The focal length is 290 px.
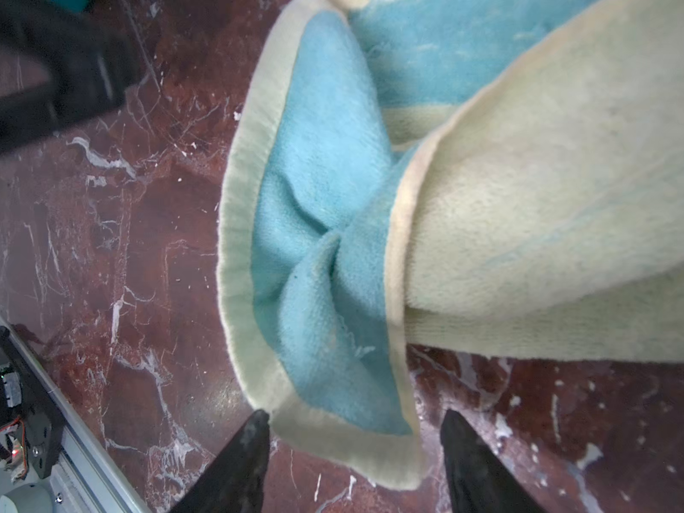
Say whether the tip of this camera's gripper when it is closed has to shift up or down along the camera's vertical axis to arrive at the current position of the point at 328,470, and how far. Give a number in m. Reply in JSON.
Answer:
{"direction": "down", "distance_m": 0.055}

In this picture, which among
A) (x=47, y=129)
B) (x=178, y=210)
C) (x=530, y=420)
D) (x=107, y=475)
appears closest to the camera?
(x=47, y=129)

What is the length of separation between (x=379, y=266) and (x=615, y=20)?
0.301ft

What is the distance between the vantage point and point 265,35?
170mm

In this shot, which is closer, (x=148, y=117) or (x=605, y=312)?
(x=605, y=312)

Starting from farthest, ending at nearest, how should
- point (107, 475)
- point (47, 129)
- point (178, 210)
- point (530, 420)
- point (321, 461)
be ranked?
1. point (107, 475)
2. point (178, 210)
3. point (321, 461)
4. point (530, 420)
5. point (47, 129)

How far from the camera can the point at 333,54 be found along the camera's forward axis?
0.114m

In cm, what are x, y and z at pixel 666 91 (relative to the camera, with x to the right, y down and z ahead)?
(8.0, -3.8, 6.9)

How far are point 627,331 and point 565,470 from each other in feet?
0.190

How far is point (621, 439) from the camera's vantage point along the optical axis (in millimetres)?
96

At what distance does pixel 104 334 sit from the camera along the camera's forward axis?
263mm

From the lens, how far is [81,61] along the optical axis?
7.9 centimetres

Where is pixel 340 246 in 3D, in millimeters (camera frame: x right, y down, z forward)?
(-1, -3, 106)

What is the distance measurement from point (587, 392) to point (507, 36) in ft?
0.414

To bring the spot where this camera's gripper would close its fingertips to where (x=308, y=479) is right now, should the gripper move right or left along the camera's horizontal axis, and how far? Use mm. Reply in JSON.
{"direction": "left", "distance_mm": 21}

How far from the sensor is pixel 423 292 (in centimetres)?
9.2

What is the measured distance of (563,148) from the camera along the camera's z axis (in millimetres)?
74

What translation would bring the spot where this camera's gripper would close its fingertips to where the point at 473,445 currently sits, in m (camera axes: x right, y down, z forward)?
(0.032, -0.005, -0.020)

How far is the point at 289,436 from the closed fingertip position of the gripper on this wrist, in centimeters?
2.1

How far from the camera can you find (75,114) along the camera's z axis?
8.3 cm

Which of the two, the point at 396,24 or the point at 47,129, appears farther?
the point at 396,24

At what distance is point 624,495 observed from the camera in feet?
0.314

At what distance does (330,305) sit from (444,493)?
0.321 feet

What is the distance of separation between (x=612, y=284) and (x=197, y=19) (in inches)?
10.27

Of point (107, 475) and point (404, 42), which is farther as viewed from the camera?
point (107, 475)

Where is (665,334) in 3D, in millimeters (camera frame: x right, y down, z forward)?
(92, 20, 78)
